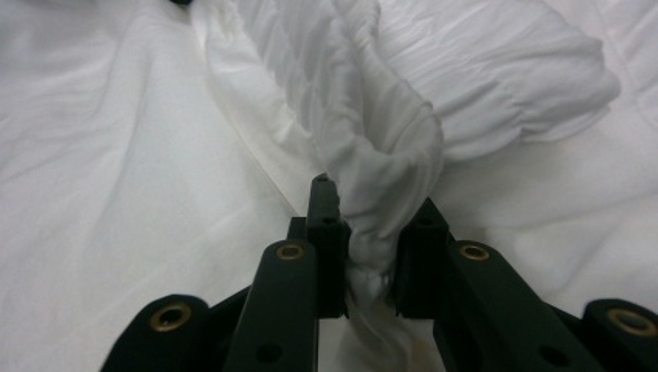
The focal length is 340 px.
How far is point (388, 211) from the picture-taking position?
0.245ft

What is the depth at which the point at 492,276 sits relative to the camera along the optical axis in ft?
0.212

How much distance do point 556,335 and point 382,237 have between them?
1.42 inches

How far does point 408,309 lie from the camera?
0.081m

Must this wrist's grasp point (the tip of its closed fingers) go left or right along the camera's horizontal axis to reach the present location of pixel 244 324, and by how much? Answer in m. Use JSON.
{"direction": "left", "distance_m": 0.022}

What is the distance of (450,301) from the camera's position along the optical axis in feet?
0.245

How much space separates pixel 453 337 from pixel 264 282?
43 millimetres

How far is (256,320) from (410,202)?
1.60 inches

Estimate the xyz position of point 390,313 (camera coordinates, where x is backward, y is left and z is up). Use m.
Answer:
(-0.087, -0.016, -0.033)

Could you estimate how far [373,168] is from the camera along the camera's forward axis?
0.231 feet

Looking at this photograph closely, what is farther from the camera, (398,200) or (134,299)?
(134,299)

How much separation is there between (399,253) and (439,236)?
0.036 feet

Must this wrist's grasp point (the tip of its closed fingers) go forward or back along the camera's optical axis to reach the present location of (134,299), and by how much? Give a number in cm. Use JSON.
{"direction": "forward", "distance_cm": 3.3}

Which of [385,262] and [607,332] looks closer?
[607,332]

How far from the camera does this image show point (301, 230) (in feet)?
0.279

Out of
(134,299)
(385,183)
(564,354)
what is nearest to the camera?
(564,354)

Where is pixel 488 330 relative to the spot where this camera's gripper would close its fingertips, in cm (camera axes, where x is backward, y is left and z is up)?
(5.7, -1.8, -1.8)

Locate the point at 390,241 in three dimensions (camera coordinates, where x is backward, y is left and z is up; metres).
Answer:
(-0.078, -0.014, -0.013)

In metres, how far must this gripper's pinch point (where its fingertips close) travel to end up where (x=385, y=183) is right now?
0.042

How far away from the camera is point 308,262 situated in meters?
0.066

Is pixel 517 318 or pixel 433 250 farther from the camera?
pixel 433 250

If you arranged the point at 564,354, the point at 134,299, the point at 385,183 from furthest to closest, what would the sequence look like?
the point at 134,299 > the point at 385,183 > the point at 564,354

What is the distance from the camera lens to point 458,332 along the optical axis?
2.80 inches

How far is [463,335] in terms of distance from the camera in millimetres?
70

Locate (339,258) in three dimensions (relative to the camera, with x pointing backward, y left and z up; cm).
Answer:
(-7.6, -0.2, -1.6)
